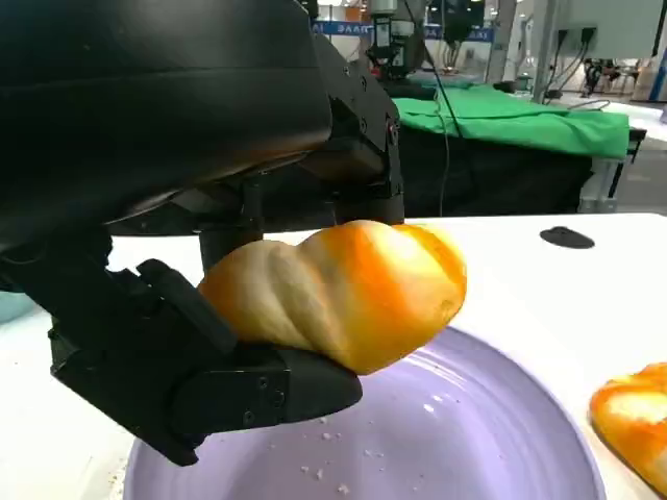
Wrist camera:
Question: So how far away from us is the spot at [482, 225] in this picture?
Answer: 51.7 cm.

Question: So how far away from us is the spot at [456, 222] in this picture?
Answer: 52.2 cm.

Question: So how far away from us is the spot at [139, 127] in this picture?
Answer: 5.9 cm.

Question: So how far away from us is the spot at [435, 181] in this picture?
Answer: 74.5 cm.

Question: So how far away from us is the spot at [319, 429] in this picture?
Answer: 21.4 cm.

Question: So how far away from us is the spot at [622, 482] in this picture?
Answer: 19.4 cm.

